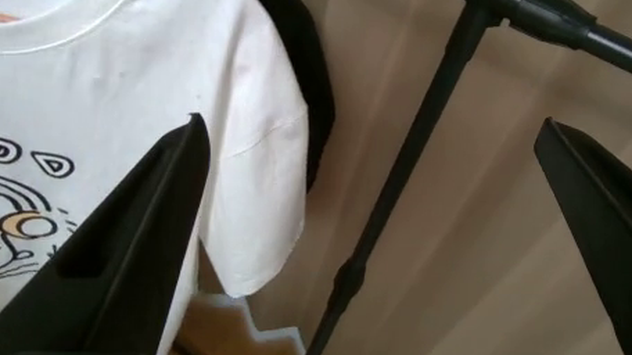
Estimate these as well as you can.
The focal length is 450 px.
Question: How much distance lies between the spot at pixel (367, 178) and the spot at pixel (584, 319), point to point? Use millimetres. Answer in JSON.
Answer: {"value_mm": 427}

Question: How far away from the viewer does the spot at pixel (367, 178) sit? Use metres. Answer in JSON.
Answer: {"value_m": 0.816}

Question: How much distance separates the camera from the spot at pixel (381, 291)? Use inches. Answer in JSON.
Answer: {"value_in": 38.6}

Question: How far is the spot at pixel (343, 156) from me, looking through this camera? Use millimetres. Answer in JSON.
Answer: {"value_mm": 820}

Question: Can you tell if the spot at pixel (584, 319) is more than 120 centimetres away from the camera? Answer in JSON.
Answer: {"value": false}

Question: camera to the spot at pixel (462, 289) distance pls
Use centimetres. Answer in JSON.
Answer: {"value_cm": 83.0}

